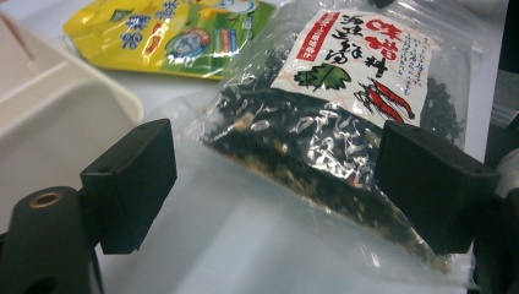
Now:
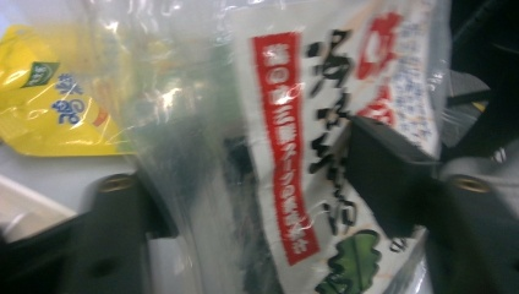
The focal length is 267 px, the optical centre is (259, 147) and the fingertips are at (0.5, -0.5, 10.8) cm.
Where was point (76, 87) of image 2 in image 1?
[139, 25]
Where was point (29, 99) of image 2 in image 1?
[106, 31]
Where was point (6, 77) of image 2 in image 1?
[96, 17]
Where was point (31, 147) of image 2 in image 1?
[100, 62]
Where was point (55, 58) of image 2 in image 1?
[130, 6]
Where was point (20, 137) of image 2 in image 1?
[94, 55]
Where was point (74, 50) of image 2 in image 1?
[145, 2]
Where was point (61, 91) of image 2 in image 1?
[129, 27]
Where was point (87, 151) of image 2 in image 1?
[136, 68]
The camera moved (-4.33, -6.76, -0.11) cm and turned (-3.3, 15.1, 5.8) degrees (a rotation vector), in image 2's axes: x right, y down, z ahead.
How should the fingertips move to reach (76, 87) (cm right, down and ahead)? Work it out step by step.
Same point in image 1: (139, 25)
Lens distortion: small
Corrected for the turn = (139, 25) rotated by (3.3, -15.1, -5.8) degrees = (18, 0)
Disparity in y = 0 - 87 = -87 px
Pixels from centre = 0 - 147 = -147 px
Depth = (focal length · move down - pixels from centre · move ahead) / disparity = (267 · (-6.76) - (-147) · (-0.11)) / (-87) = (-1804.92 - 16.17) / (-87) = -1821.09 / (-87) = 20.9 cm
Right of the camera ≈ -14.5 cm
Down from the camera ≈ -4.7 cm
From the fingertips = (right, down, depth) - fingertips = (-14.5, -4.7, 20.9) - (0.5, -0.5, 10.8) = (-15.0, -4.2, 10.1) cm
If I closed now, would that point be between the fingertips? no
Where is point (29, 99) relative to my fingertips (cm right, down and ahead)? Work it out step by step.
Same point in image 1: (106, 31)
Lens distortion: small
Corrected for the turn = (106, 31) rotated by (3.3, -15.1, -5.8) degrees = (-31, 7)
Disparity in y = 7 - 99 = -92 px
Pixels from centre = 7 - 147 = -140 px
Depth = (focal length · move down - pixels from centre · move ahead) / disparity = (267 · (-6.76) - (-140) · (-0.11)) / (-92) = (-1804.92 - 15.4) / (-92) = -1820.32 / (-92) = 19.8 cm
Right of the camera ≈ -17.3 cm
Down from the camera ≈ -3.6 cm
From the fingertips = (right, down, depth) - fingertips = (-17.3, -3.6, 19.8) - (0.5, -0.5, 10.8) = (-17.8, -3.1, 9.0) cm
If I closed now, would that point be between the fingertips? no
